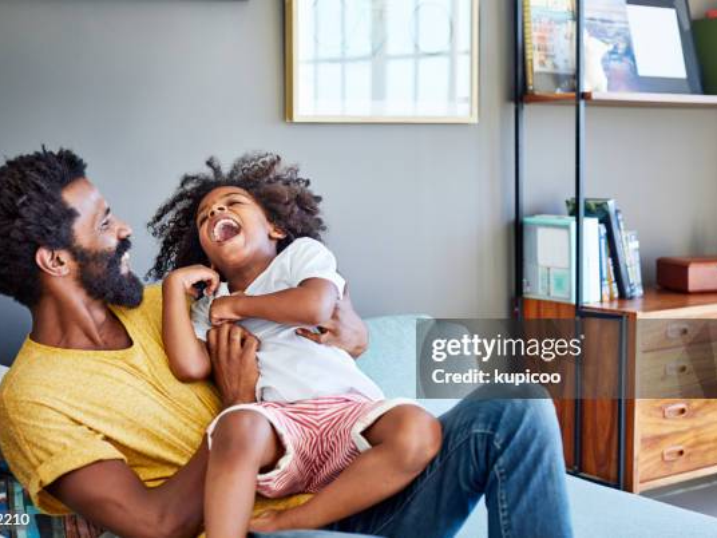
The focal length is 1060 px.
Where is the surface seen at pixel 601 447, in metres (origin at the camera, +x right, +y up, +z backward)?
(0.69, -0.51, -3.03)

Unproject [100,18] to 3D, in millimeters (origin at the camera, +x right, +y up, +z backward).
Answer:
(-589, 574, -2419)

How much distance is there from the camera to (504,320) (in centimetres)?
318

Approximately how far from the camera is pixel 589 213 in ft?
10.2

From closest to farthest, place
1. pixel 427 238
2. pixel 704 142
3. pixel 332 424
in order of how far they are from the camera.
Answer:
pixel 332 424 → pixel 427 238 → pixel 704 142

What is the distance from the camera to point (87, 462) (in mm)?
1646

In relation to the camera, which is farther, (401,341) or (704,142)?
(704,142)

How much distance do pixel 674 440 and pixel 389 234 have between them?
3.34 feet

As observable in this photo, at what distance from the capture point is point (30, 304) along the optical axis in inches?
72.5

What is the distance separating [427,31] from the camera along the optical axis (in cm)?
291

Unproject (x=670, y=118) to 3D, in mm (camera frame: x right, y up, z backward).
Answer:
(1035, 499, -3532)

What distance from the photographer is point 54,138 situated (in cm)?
240

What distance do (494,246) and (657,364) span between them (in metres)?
0.57

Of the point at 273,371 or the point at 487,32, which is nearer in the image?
the point at 273,371

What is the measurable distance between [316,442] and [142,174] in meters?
1.01

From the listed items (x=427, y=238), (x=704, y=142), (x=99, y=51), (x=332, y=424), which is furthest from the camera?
(x=704, y=142)

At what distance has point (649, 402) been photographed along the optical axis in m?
2.99

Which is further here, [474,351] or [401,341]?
[474,351]

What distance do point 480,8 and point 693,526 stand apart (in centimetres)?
159

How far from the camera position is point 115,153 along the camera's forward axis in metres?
2.48

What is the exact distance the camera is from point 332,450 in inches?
69.9

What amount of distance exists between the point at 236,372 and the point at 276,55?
3.56 feet

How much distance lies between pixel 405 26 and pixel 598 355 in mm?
1066
